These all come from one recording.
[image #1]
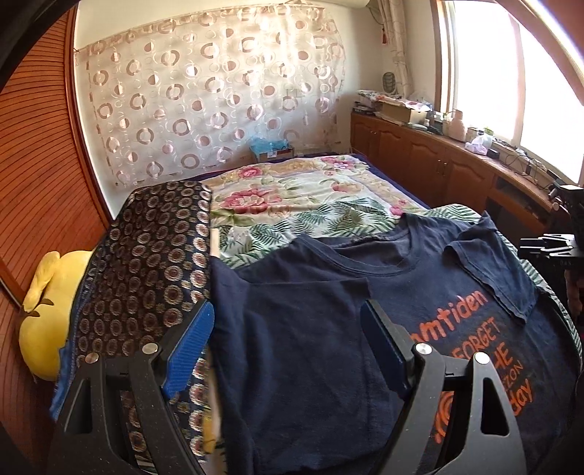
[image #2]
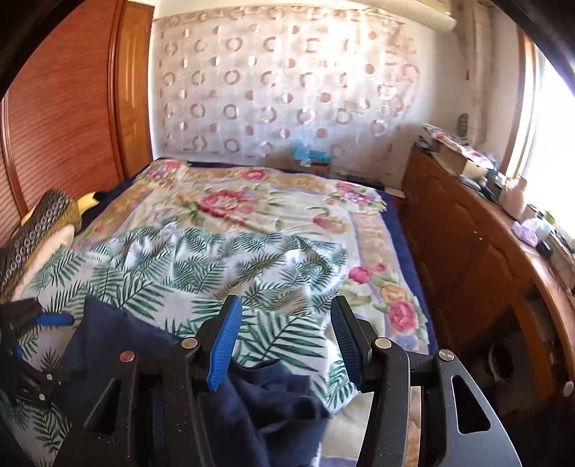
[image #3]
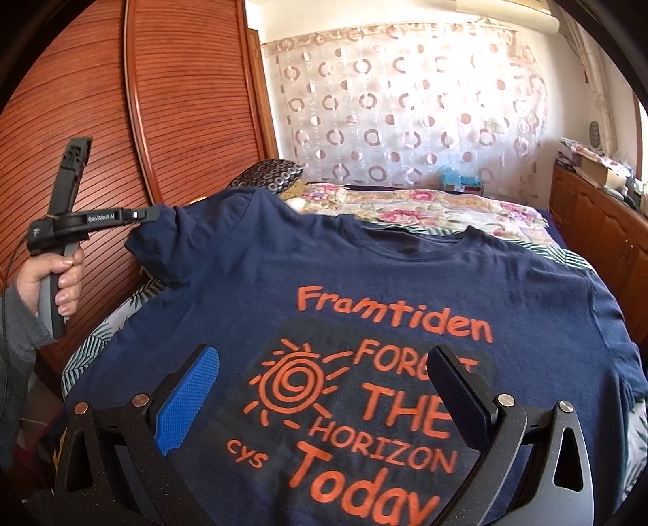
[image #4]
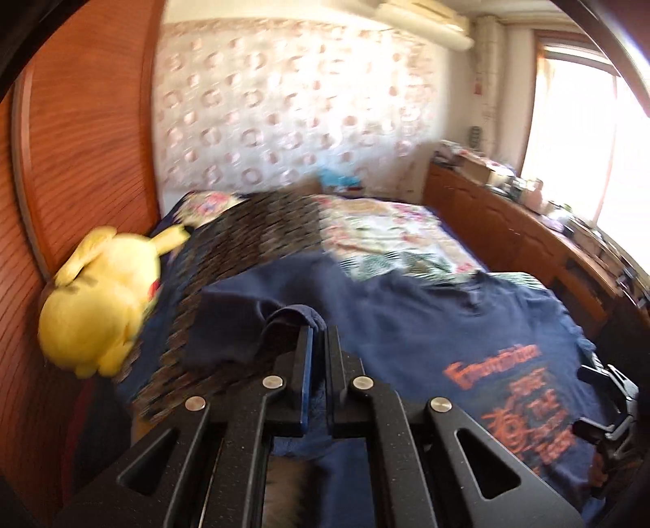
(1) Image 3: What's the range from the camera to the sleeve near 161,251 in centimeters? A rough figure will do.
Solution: 29
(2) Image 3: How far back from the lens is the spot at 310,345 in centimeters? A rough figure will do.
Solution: 21
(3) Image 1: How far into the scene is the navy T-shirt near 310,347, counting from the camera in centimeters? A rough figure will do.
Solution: 19
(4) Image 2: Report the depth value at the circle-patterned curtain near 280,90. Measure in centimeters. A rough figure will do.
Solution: 147
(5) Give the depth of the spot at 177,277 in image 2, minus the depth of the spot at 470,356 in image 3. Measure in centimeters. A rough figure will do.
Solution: 44
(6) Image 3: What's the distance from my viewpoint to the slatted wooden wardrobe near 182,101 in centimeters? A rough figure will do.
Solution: 70
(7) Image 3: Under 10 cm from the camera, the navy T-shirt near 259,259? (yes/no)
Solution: no
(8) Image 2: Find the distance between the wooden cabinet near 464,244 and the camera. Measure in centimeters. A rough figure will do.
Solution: 92
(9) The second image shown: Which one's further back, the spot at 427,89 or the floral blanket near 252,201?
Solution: spot at 427,89
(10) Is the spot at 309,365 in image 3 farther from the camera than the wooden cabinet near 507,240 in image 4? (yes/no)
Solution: no
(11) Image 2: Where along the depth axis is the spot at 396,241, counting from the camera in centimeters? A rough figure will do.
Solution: 91
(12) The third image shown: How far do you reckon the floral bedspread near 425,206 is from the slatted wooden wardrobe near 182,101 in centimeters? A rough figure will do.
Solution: 120
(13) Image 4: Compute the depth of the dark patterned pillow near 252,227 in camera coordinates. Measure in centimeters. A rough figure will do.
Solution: 29
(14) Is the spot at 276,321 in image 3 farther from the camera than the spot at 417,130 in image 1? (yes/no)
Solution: no
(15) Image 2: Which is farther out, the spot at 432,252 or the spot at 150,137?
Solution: spot at 150,137
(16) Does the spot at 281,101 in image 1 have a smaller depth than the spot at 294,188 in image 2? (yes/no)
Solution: no
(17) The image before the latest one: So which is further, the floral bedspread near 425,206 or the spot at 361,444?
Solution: floral bedspread near 425,206
